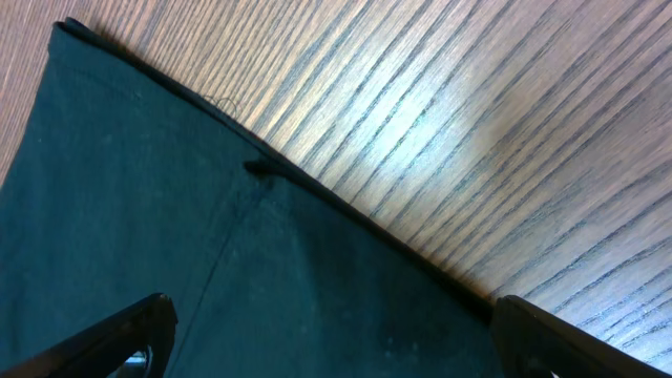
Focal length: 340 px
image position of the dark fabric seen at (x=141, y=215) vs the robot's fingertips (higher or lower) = higher
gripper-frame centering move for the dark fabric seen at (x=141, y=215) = left: 11.4 cm, down: 2.7 cm
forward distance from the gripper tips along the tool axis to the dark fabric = 10.3 cm
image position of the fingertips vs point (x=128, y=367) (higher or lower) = higher
